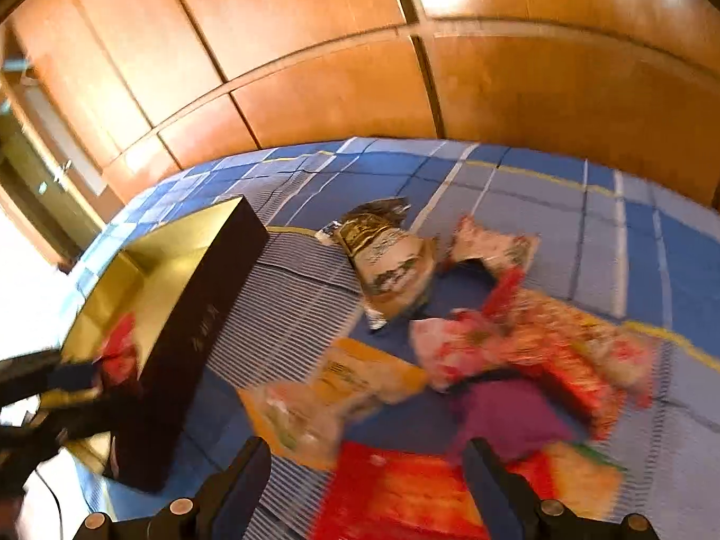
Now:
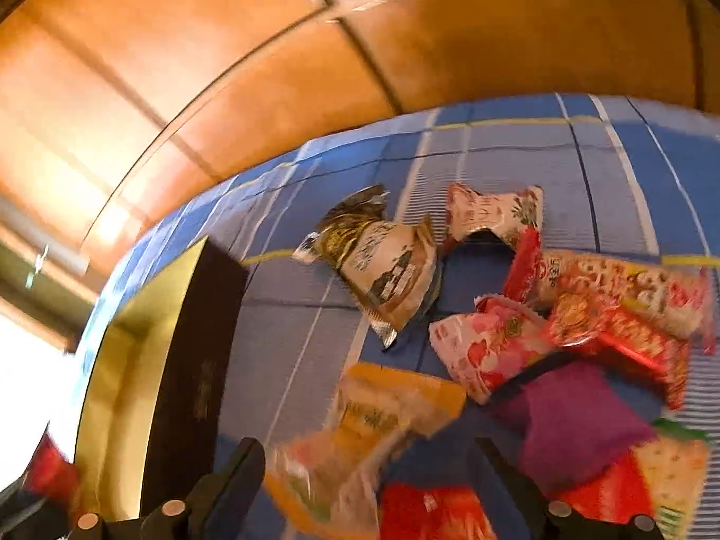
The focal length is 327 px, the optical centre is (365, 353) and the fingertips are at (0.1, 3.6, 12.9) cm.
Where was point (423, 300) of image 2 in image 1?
[414, 301]
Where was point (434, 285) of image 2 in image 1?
[426, 292]
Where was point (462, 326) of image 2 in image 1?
[439, 328]
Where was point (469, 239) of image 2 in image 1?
[464, 263]
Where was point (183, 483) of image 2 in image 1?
[166, 398]
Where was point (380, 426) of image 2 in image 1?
[353, 387]
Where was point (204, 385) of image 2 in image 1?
[205, 324]
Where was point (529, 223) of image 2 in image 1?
[518, 263]
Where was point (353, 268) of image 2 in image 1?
[364, 260]
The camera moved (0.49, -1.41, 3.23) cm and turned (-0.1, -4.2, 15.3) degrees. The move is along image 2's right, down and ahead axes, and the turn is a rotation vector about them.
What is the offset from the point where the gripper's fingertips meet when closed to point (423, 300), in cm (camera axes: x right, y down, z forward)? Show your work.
In image 1: (414, 301)
Lens distortion: too large to triangulate
Depth: about 16.1 cm
Right of the camera = (x - centre x) * depth / focal length = (423 - 365) * 16.1 / 327 = 2.9 cm
Down from the camera = (y - centre y) * depth / focal length = (300 - 353) * 16.1 / 327 = -2.6 cm
Offset = (right, down, depth) - fingertips = (2.9, -2.6, 16.1) - (0.1, 3.6, 12.9) = (2.8, -6.2, 3.2) cm
Would the fingertips close on that exact spot? no
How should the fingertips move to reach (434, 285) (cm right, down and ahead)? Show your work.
In image 1: (426, 292)
Lens distortion: small
Corrected for the turn = (426, 292) rotated by (0.1, 4.2, -15.3) degrees = (432, 273)
Parallax in y = 273 - 285 = -12 px
Pixels from centre = 273 - 353 = -80 px
Depth = (focal length * move down - pixels from centre * move ahead) / parallax = (327 * (-1.41) - (-80) * 3.23) / (-12) = (-461.07 - (-258.4)) / (-12) = -202.67 / (-12) = 16.9 cm
Right of the camera: about 3.7 cm
Down from the camera: about -3.6 cm
Offset = (right, down, depth) - fingertips = (3.7, -3.6, 16.9) - (0.1, 3.6, 12.9) = (3.6, -7.2, 4.0) cm
Would the fingertips close on that exact spot? no
